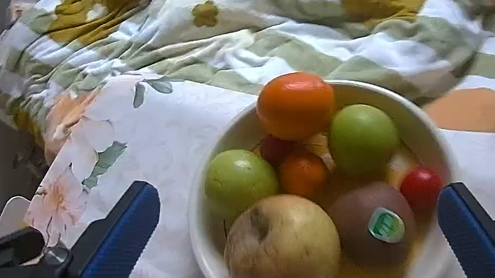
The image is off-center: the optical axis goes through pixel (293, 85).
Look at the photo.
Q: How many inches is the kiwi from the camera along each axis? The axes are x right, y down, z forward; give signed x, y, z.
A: (1.9, 3.6, 7.2)
